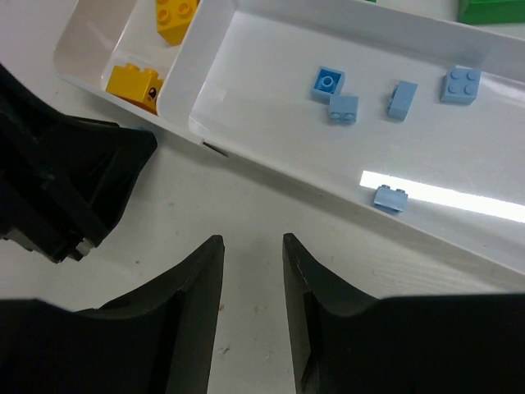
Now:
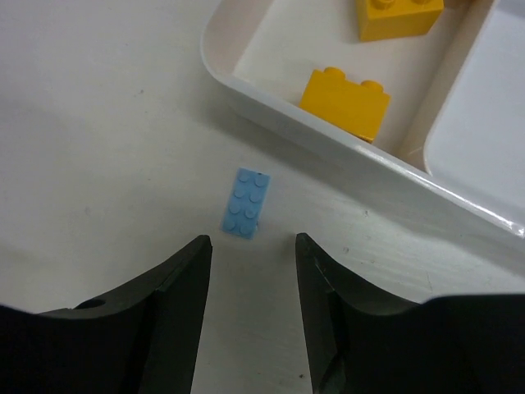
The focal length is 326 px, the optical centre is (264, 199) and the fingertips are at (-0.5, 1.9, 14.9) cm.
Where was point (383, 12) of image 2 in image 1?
[164, 26]
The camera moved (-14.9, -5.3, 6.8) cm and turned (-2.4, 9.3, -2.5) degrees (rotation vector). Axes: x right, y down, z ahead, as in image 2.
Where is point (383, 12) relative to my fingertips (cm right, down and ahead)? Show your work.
Match in image 1: (164, 26)
Lens distortion: small
Corrected for the turn = (164, 26) rotated by (2.4, -9.3, 2.5) degrees = (108, -10)
Parallax in x = 108 − 383 = -275 px
Pixels from centre = 108 − 264 = -156 px
Depth = (focal length × move right − pixels from centre × move ahead) ÷ parallax = (326 × (-14.9) − (-156) × 6.8) ÷ (-275) = (-4857.4 − (-1060.8)) ÷ (-275) = -3796.6 ÷ (-275) = 13.8 cm
Right of the camera = (x − centre x) × depth ÷ focal length = (383 − 264) × 13.8 ÷ 326 = 5.0 cm
Down from the camera = (y − centre y) × depth ÷ focal length = (12 − 199) × 13.8 ÷ 326 = -7.9 cm
Offset = (right, down, depth) − fingertips = (5.0, -7.9, 13.8) − (-0.5, 1.9, 14.9) = (5.5, -9.8, -1.1) cm
Is that point where the fingertips would close? no
